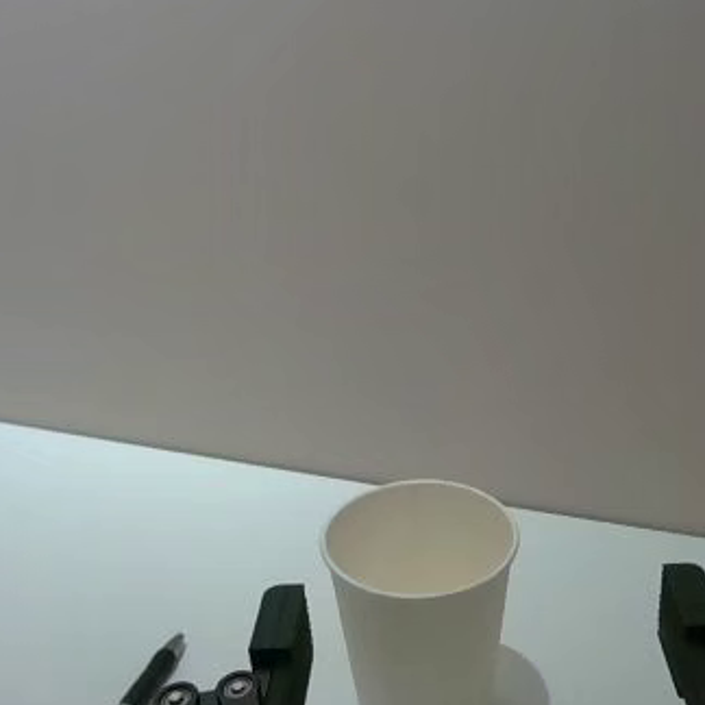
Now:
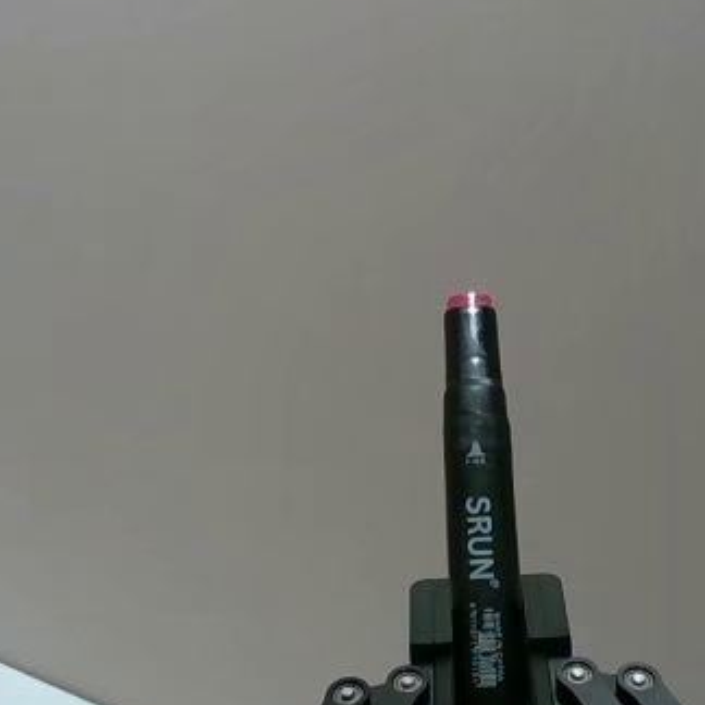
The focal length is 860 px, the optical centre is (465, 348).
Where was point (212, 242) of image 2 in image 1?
[150, 114]
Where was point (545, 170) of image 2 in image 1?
[382, 24]
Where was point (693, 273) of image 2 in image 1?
[497, 85]
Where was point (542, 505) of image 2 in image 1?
[430, 262]
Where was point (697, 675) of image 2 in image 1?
[547, 351]
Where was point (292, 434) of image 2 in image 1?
[248, 245]
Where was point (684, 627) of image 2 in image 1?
[534, 323]
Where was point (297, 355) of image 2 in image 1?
[236, 188]
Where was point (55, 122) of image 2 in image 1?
out of view
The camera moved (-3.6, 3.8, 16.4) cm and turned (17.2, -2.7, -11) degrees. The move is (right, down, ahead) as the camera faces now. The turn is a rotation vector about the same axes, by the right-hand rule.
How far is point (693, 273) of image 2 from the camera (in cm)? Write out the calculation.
Same point in image 1: (497, 85)
Lens distortion: small
With the camera's turn undone = (497, 85) rotated by (-17.2, 2.7, 11) degrees = (559, 363)
Shift in x = 559 - 693 = -134 px
Pixels from centre = 559 - 465 = 94 px
Depth = (focal length * move right - pixels from centre * move ahead) / shift = (860 * (-3.6) - 94 * 16.4) / (-134) = (-3096 - 1541.6) / (-134) = -4637.6 / (-134) = 34.6 cm
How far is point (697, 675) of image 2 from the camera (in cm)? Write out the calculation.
Same point in image 1: (547, 351)
Lens distortion: small
With the camera's turn undone = (547, 351) rotated by (-17.2, 2.7, 11) degrees = (565, 638)
Shift in x = 565 - 697 = -132 px
Pixels from centre = 565 - 465 = 100 px
Depth = (focal length * move right - pixels from centre * move ahead) / shift = (860 * (-3.6) - 100 * 16.4) / (-132) = (-3096 - 1640) / (-132) = -4736 / (-132) = 35.9 cm
